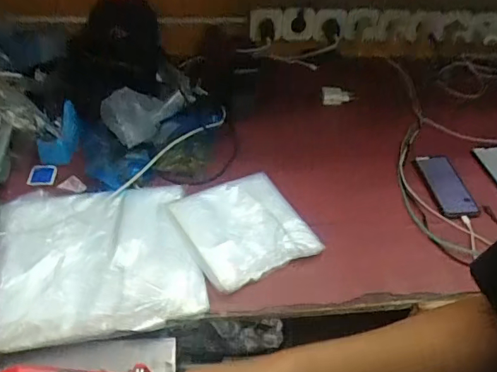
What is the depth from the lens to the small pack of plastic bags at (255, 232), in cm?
81.9
